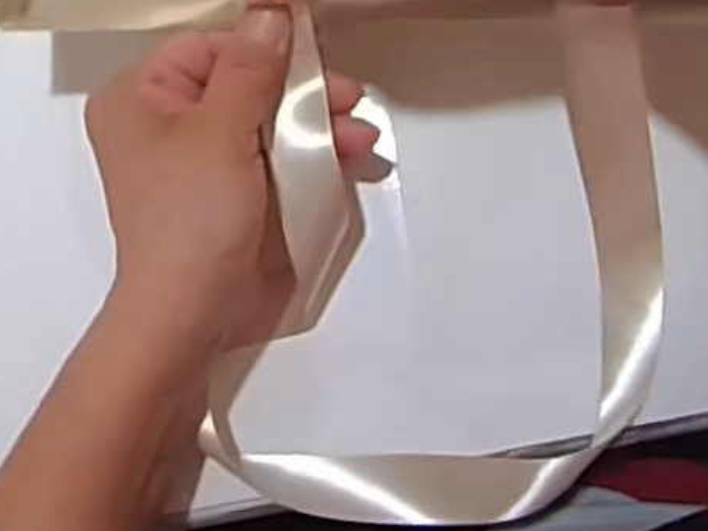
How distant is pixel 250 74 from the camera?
1.079 feet

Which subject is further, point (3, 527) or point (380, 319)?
point (380, 319)

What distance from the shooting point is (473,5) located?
34.6 centimetres

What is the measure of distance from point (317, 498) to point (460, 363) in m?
0.075

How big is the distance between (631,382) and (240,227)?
15.6 cm

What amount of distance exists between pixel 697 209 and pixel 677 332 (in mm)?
48

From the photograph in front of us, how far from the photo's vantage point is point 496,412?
15.30 inches

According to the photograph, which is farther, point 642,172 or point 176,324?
point 642,172

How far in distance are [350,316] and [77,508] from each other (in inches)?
4.81

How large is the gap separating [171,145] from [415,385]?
137mm

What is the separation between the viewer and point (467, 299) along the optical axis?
390mm

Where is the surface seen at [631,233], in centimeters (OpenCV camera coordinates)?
(10.2, -1.2, 36.9)

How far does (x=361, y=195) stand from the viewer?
389 millimetres

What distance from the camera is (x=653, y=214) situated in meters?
0.365

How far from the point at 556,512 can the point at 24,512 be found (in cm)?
23.2

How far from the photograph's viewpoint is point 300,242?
0.355m

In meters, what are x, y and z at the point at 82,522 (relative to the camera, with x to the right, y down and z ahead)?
(-0.085, 0.080, 0.327)

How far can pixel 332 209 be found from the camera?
35.2 cm

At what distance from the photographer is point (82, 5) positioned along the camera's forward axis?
1.155 ft

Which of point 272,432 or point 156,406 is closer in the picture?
point 156,406

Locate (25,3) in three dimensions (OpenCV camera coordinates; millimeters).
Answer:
(-111, -89, 346)
